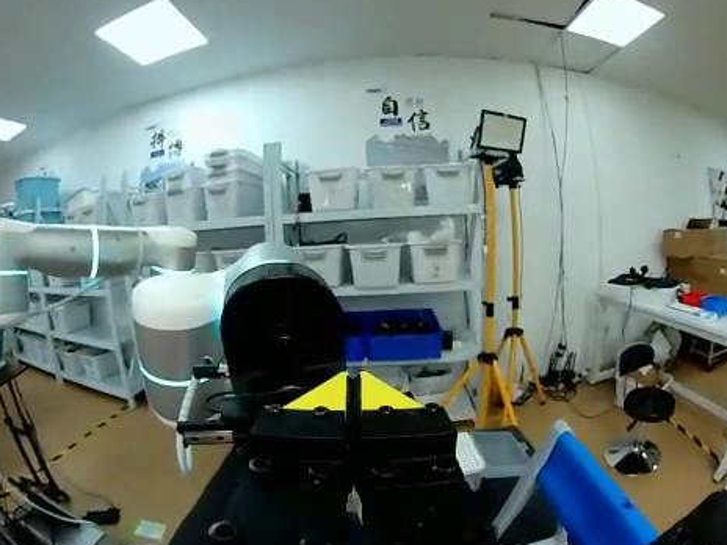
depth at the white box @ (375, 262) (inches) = 67.5
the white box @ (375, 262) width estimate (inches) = 9.6
